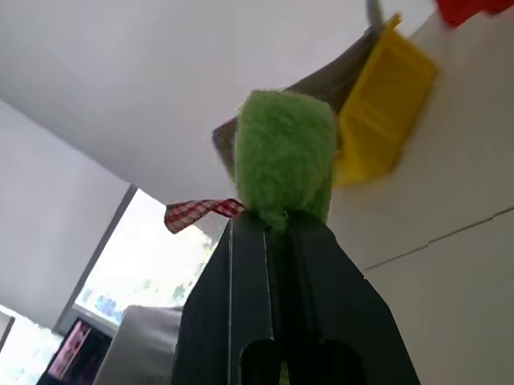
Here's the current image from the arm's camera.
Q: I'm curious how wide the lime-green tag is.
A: 23 mm
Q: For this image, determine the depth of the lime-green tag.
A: 89 mm
